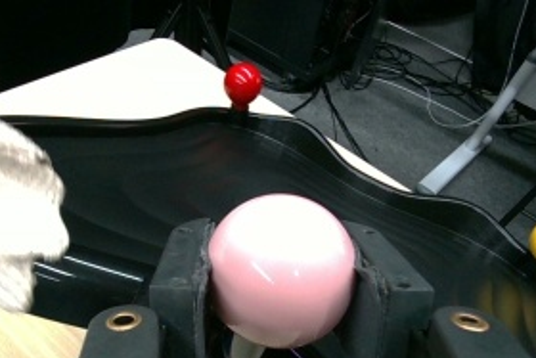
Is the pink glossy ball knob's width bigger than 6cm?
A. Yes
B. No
B
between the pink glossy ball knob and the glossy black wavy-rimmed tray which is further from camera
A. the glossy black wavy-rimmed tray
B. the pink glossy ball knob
A
